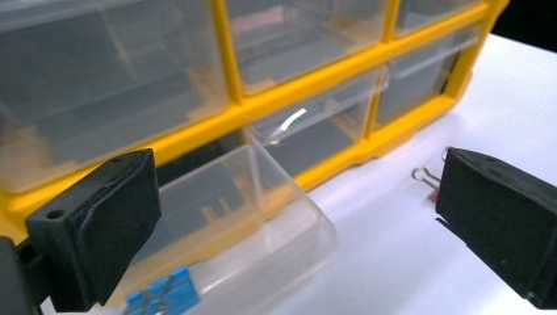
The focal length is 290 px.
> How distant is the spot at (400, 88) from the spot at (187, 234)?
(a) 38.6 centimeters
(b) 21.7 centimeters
(b)
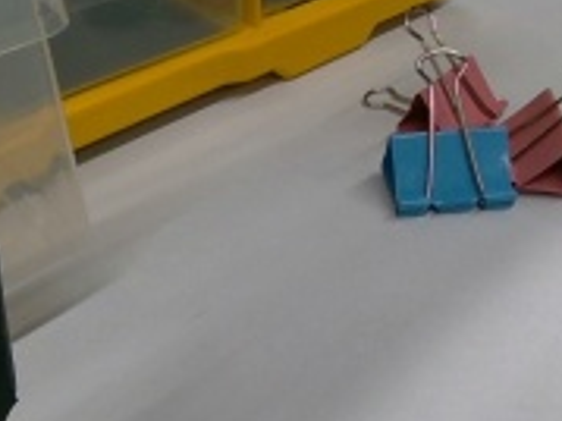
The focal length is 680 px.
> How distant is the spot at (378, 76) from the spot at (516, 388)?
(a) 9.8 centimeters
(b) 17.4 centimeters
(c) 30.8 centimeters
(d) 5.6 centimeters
(b)
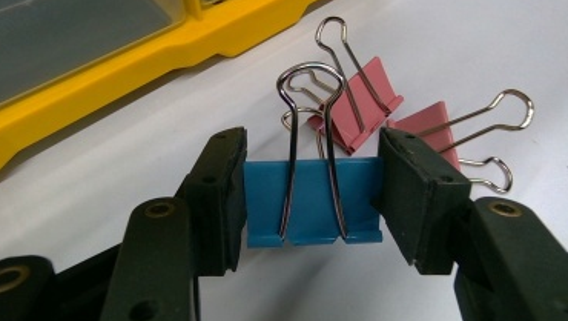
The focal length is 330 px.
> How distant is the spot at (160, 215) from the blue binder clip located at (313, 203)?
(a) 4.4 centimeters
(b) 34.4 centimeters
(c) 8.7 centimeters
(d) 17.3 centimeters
(a)
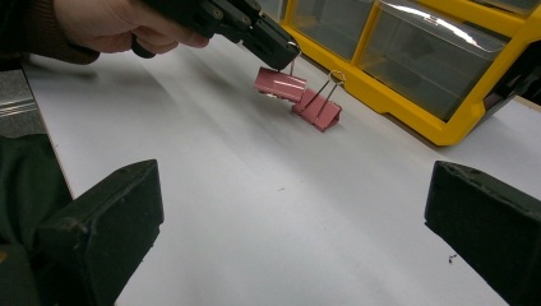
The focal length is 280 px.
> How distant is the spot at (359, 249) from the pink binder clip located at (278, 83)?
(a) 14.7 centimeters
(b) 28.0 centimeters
(a)
